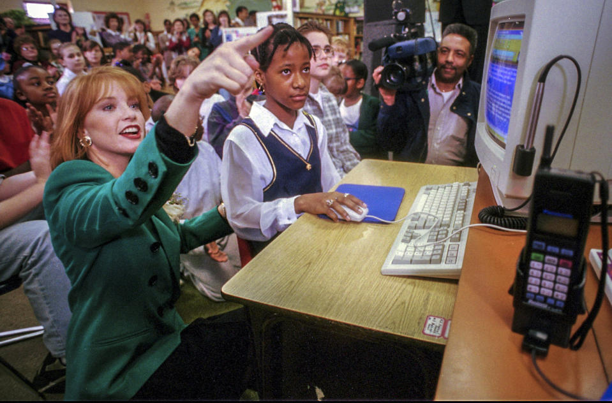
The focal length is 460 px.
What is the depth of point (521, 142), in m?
1.051
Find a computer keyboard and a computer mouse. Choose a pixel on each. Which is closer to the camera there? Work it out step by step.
Computer keyboard: pixel (431, 229), depth ≈ 122.0 cm
Computer mouse: pixel (354, 214), depth ≈ 137.1 cm
Comparison: 122.0 < 137.1
Closer to the camera: computer keyboard
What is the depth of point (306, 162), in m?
1.740
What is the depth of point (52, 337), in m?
1.597
